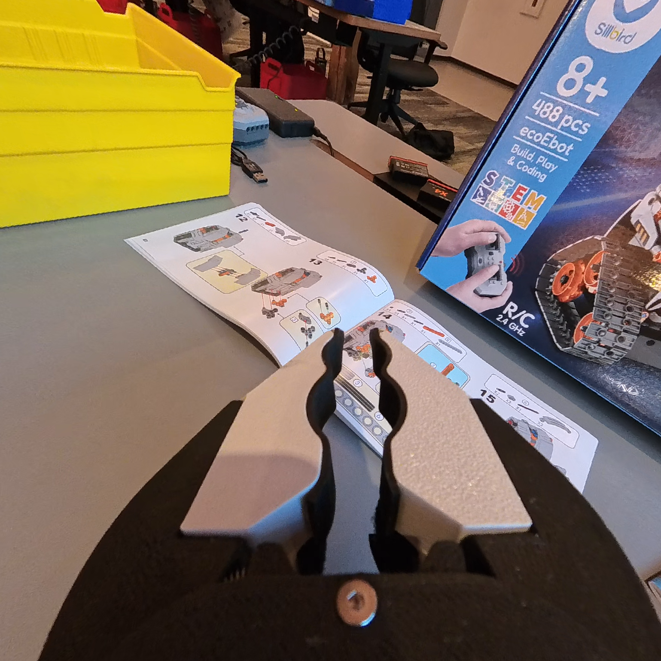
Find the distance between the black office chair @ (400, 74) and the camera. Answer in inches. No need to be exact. Approximately 100 in.
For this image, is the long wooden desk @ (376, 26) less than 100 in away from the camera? Yes
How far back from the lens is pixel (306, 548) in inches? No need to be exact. Approximately 6 in.
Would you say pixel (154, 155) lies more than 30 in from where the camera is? No
